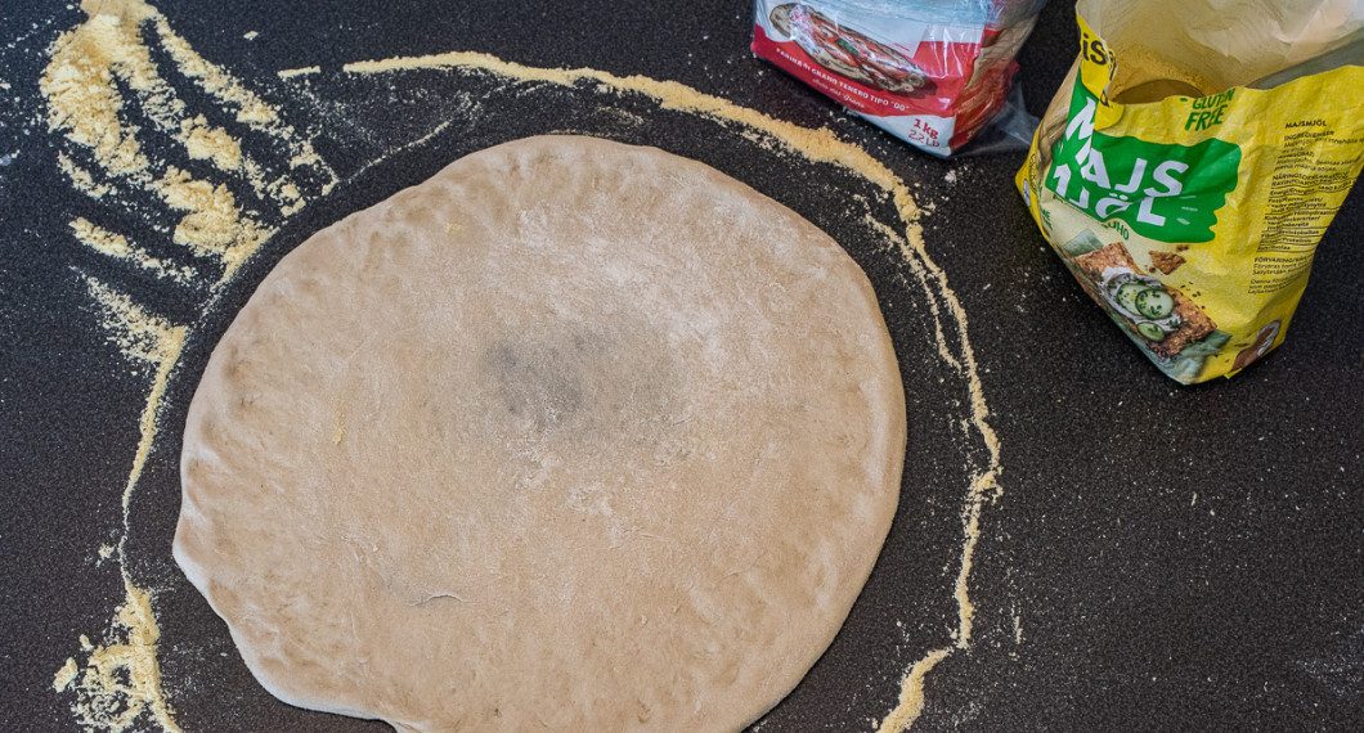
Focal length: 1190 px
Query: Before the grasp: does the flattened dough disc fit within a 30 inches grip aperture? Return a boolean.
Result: True
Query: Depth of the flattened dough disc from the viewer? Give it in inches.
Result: 21.2 inches
